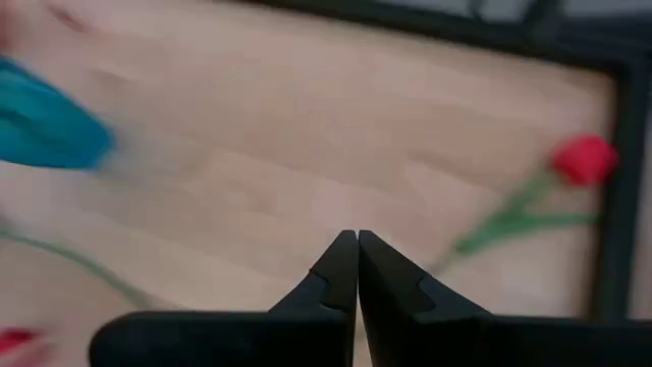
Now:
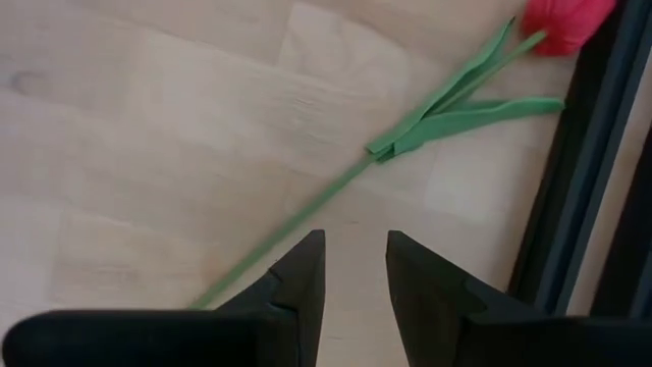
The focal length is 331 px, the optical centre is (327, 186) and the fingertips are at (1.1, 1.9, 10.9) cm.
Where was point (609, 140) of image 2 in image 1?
[632, 241]
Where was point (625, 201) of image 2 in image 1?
out of view
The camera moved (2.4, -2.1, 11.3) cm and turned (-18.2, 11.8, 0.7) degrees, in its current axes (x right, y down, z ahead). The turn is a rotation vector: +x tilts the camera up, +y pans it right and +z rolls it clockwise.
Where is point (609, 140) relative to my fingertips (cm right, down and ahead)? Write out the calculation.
Same point in image 1: (632, 241)
Lens distortion: small
Corrected for the turn = (632, 241) rotated by (18.2, -11.8, -0.7) degrees = (525, 131)
Shift in x = 525 - 609 = -84 px
Pixels from centre = 525 - 327 = 198 px
Depth = (focal length × move right - pixels from centre × move ahead) / shift = (331 × 2.4 - 198 × 11.3) / (-84) = (794.4 - 2237.4) / (-84) = -1443 / (-84) = 17.2 cm
Right of the camera ≈ 14.9 cm
Down from the camera ≈ -2.4 cm
Offset = (right, down, depth) - fingertips = (14.9, -2.4, 17.2) - (1.1, 1.9, 10.9) = (13.8, -4.3, 6.3) cm
Would the fingertips close on that exact spot? no
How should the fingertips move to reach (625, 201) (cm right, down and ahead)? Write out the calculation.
Same point in image 1: out of view, so can't triangulate
Depth ≈ 19.0 cm
Right of the camera ≈ 17.3 cm
Down from the camera ≈ 0.9 cm
Offset = (right, down, depth) - fingertips = (17.3, 0.9, 19.0) - (1.1, 1.9, 10.9) = (16.2, -1.0, 8.1) cm
Would the fingertips close on that exact spot? no
